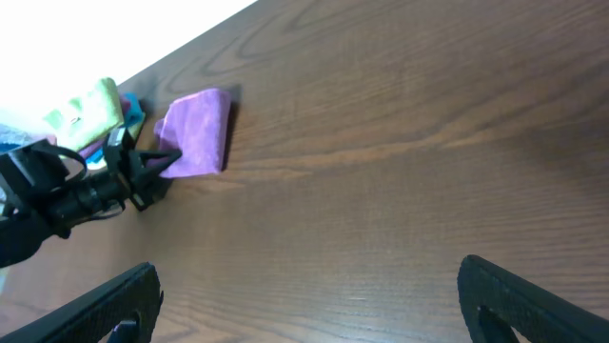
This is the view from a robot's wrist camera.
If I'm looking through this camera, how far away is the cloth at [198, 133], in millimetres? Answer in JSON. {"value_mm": 468}
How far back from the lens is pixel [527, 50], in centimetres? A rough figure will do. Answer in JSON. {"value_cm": 27}
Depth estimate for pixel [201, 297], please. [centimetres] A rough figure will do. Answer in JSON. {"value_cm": 39}
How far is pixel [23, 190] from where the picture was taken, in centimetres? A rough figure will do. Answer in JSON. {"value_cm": 40}
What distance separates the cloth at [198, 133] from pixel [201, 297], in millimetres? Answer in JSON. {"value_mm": 232}
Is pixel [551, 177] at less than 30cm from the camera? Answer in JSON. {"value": true}
